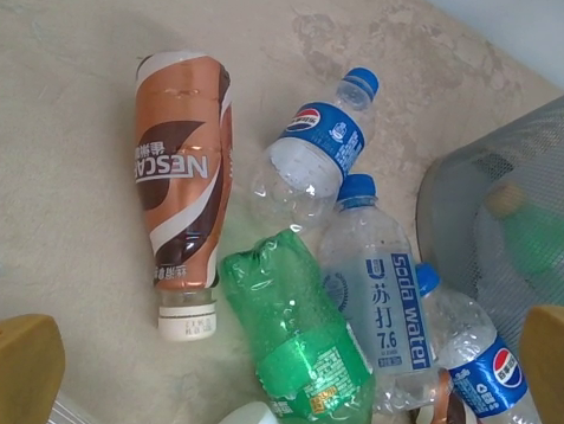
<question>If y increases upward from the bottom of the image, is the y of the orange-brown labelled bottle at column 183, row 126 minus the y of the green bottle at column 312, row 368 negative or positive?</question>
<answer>Positive</answer>
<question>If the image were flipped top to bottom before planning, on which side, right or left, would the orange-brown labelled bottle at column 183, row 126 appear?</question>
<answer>Left</answer>
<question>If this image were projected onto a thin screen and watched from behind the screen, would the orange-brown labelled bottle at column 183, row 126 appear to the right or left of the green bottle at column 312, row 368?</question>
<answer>Right</answer>
